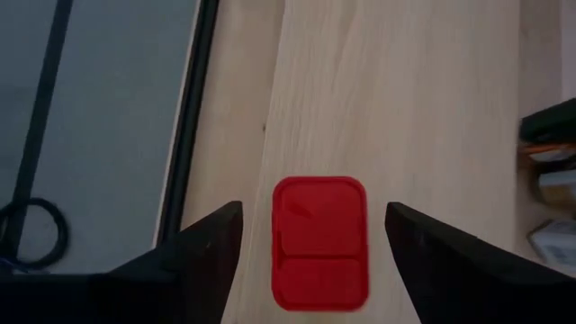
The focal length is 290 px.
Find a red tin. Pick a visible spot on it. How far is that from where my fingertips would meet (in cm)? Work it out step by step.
Where the fingertips would meet: at (316, 215), depth ≈ 11.0 cm
Red tin: at (321, 242), depth ≈ 14.1 cm
Forward = object depth − fingertip depth = 14.1 − 11.0 = 3.1 cm
Right of the fingertips ≈ 0.5 cm
Down from the fingertips ≈ 1.8 cm
Total distance = √(forward² + right² + down²) = √(3.1² + 0.5² + 1.8²) = 3.6 cm
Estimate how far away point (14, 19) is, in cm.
135.2
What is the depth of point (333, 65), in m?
0.234
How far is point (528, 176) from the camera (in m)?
0.358
